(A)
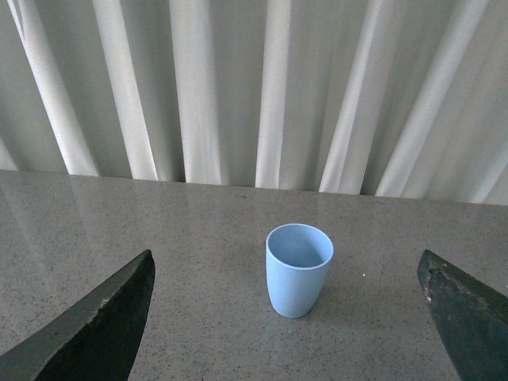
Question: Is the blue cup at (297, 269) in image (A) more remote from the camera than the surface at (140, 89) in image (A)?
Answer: nope

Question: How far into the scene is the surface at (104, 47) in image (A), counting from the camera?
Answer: approximately 535 millimetres

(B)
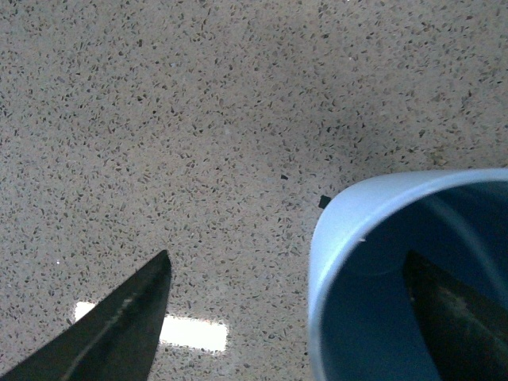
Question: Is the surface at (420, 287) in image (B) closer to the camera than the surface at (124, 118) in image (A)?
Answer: yep

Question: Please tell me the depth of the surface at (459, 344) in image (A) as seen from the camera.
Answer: approximately 82 millimetres

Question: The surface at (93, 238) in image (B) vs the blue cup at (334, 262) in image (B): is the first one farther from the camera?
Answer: yep

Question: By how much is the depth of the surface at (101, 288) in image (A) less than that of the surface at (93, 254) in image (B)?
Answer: 112 millimetres

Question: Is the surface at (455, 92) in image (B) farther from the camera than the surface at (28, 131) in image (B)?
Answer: nope

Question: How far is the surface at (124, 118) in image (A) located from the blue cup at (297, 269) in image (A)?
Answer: approximately 463 millimetres

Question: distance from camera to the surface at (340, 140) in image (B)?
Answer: approximately 170 millimetres

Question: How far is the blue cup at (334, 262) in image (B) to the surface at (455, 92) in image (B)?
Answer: approximately 146 millimetres

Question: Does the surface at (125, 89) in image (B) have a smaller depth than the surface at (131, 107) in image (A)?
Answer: yep

